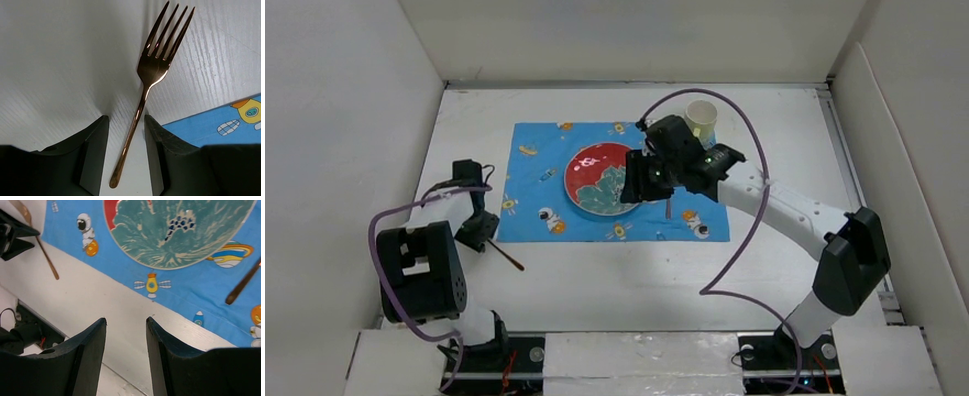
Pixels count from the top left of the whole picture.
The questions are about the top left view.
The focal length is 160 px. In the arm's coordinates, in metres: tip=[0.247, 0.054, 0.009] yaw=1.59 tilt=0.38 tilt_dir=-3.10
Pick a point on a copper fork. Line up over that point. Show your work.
Copper fork: at (153, 69)
Going straight down, the gripper lands at: (125, 117)
Error right in the picture: about 0.024 m
Error up in the picture: about 0.048 m
Picture right, in the arm's axes = (cos(yaw), sin(yaw)) = (cos(1.59), sin(1.59)) = (-0.019, 1.000)
Picture up, in the arm's axes = (-sin(yaw), cos(yaw)) = (-1.000, -0.019)
Move = error right * picture right + error up * picture up = 0.024 * (-0.019, 1.000) + 0.048 * (-1.000, -0.019) = (-0.048, 0.023) m
Target = tip + move = (0.247, 0.054) + (-0.048, 0.023) = (0.199, 0.077) m
Length of the move = sqrt((-0.048)^2 + 0.023^2) = 0.053 m
Already lined up (within 0.02 m)? 0.053 >= 0.02, so no
